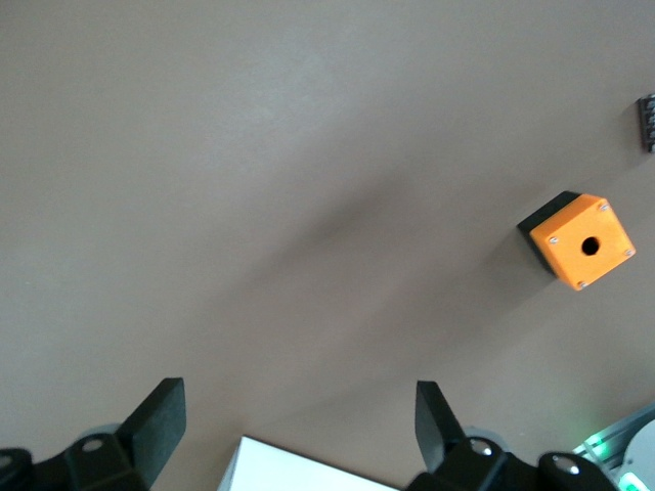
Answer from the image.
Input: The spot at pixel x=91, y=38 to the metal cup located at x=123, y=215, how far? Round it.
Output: No metal cup in this image.
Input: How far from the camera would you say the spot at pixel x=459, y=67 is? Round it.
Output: About 42 cm.
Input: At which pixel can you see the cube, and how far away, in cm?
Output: x=583, y=247, 43 cm
